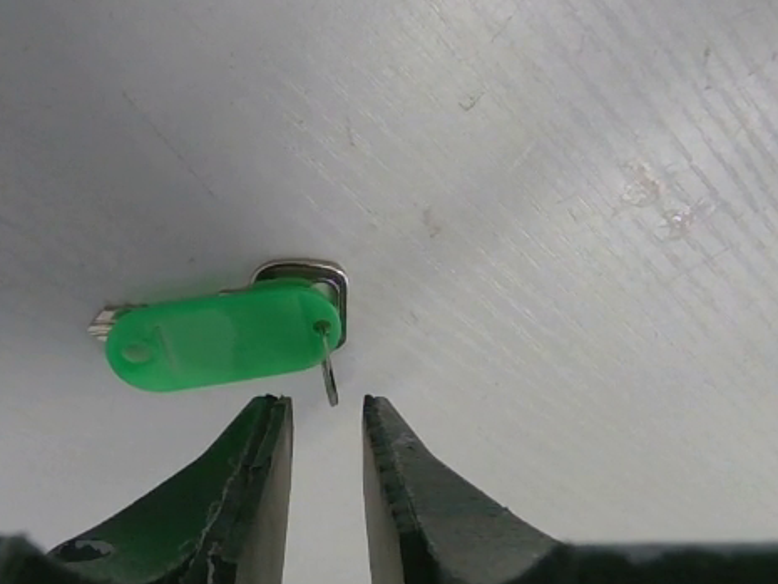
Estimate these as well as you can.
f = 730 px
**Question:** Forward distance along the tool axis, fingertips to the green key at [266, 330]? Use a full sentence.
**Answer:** The gripper's remaining advance to be level with the green key at [266, 330] is 11 millimetres.

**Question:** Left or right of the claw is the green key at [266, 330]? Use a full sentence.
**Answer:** Measured against the claw, the green key at [266, 330] lies left.

